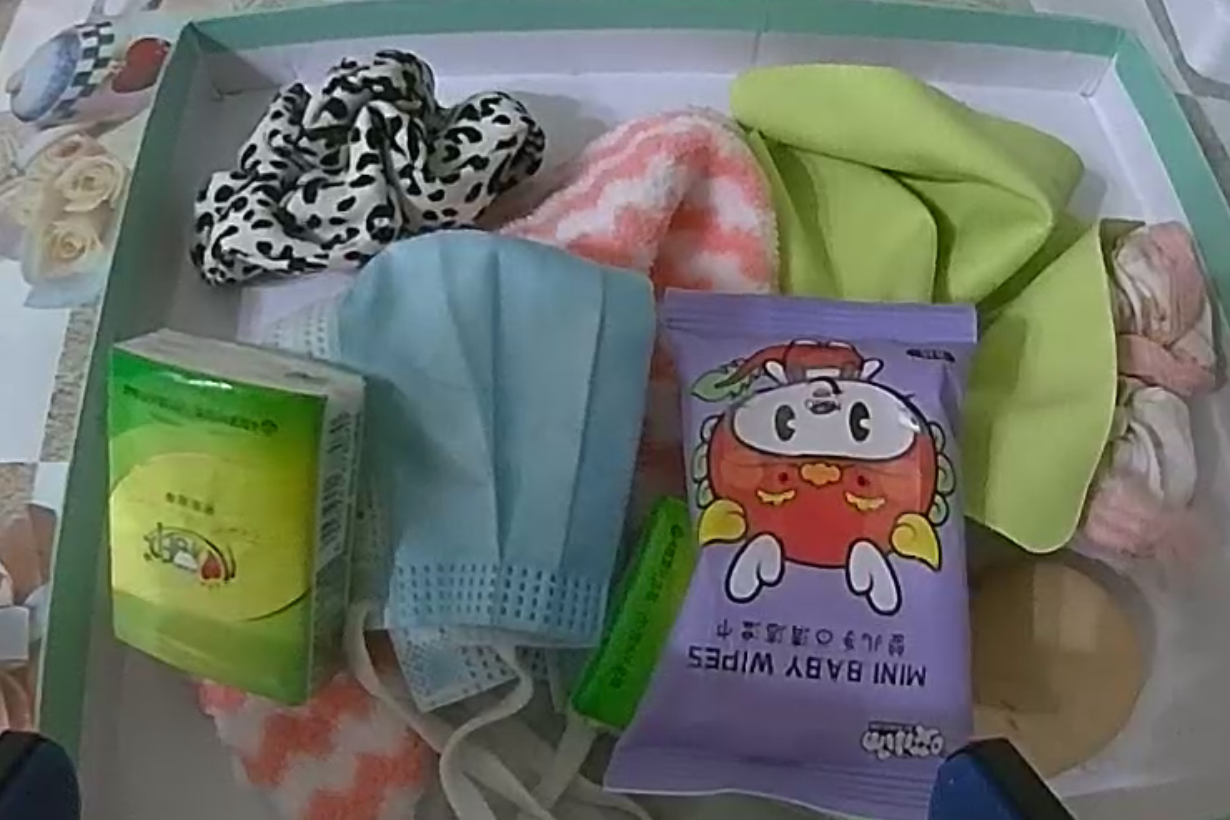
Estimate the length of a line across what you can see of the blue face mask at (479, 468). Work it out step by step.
Real size ≈ 7.9 cm
Edge pixels: (463, 642), (502, 238)
Size in pixels = √((502 - 463)² + (642 - 238)²) = 406 px
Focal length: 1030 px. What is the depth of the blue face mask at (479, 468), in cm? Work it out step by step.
Distance = focal length · real size / size in pixels = 1030 · 7.9 / 406 = 20.0 cm
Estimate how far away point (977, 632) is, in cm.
19.4
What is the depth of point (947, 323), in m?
0.186
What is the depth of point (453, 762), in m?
0.194
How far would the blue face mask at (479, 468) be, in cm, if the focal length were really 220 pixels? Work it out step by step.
Distance = focal length · real size / size in pixels = 220 · 7.9 / 406 = 4.3 cm
